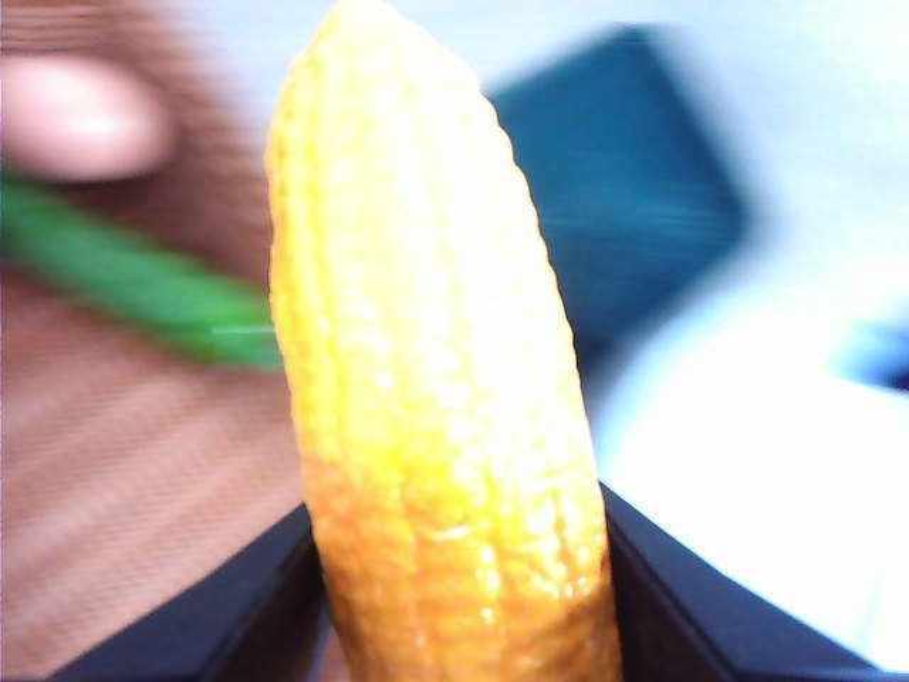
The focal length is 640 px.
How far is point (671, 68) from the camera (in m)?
0.40
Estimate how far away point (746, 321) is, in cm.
39.2
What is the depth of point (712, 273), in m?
0.38
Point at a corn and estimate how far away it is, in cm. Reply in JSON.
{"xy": [456, 503], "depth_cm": 7.9}
